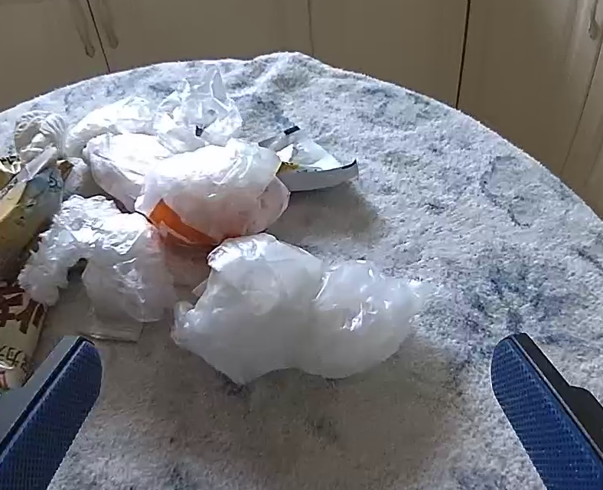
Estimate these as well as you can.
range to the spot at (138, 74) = 323 mm
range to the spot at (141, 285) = 157 mm
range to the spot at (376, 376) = 164 mm
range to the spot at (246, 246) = 148 mm
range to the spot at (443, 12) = 957 mm
